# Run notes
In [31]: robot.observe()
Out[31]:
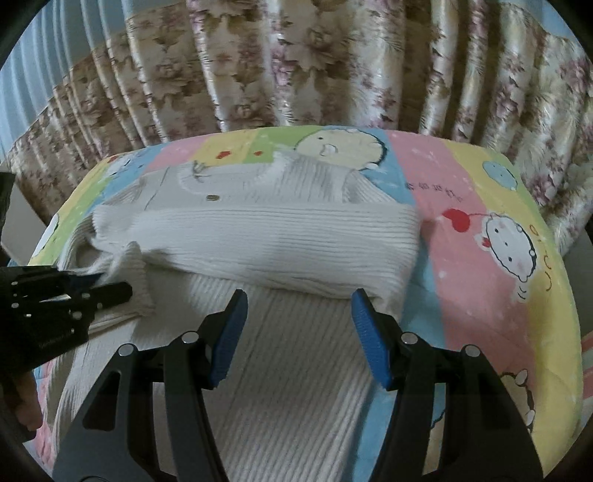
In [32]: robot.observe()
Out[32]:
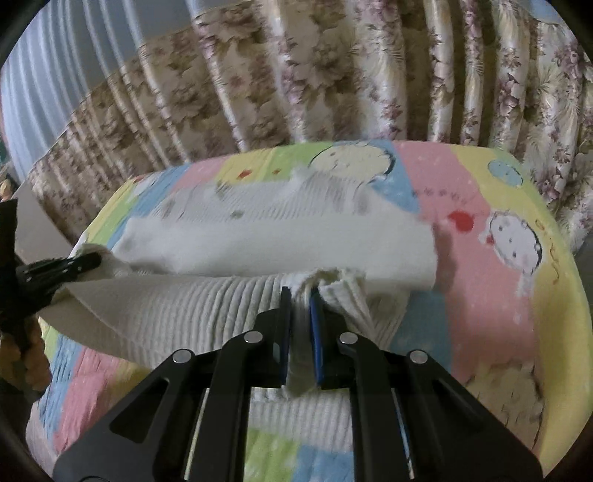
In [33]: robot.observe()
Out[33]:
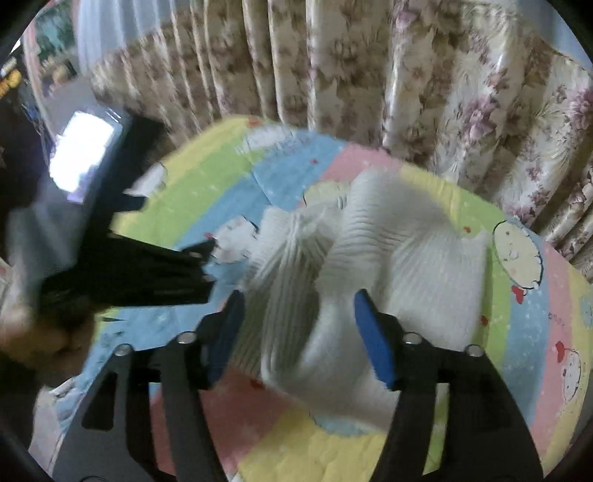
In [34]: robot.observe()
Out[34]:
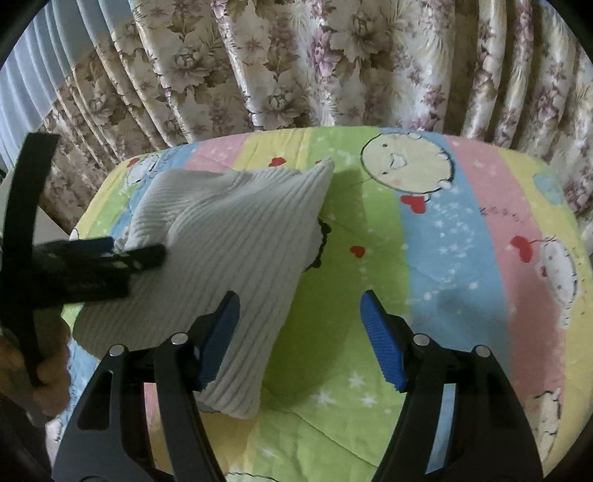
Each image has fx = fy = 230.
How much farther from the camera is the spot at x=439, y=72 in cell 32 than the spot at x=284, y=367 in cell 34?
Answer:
0.175 metres
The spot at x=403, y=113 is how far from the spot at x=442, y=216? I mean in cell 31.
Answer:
0.400 metres
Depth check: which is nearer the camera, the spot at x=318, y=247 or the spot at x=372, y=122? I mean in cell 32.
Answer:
the spot at x=318, y=247
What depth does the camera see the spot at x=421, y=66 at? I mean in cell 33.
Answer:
0.351 metres
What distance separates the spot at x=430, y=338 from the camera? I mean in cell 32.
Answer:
0.153 metres
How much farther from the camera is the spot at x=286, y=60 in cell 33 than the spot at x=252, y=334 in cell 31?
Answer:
0.356 metres
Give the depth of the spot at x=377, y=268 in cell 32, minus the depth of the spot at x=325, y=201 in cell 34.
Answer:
-0.074 metres
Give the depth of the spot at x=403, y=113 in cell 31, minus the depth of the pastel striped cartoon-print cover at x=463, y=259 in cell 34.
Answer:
0.287 metres
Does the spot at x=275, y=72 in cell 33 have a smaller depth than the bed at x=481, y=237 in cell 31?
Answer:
no
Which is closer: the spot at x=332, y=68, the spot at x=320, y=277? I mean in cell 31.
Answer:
the spot at x=320, y=277
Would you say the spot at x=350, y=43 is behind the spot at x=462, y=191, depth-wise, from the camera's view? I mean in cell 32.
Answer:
yes
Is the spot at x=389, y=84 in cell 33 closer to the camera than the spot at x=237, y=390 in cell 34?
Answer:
no
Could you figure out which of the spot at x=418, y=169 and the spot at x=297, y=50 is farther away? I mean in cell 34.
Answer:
the spot at x=297, y=50
